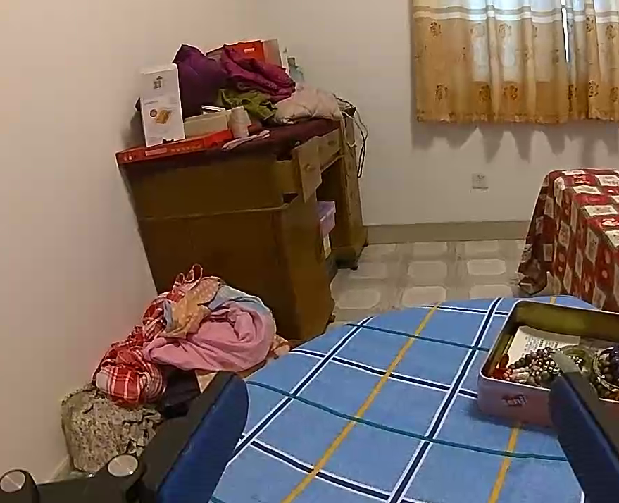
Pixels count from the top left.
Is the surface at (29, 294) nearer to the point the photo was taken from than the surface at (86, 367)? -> Yes
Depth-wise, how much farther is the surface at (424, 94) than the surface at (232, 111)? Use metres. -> 0.67 m
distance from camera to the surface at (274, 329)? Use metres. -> 1.36 m
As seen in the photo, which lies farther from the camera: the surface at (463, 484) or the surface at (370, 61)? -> The surface at (370, 61)
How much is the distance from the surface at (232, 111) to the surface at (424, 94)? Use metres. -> 1.12 m
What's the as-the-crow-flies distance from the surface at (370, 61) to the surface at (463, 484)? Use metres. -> 2.19 m
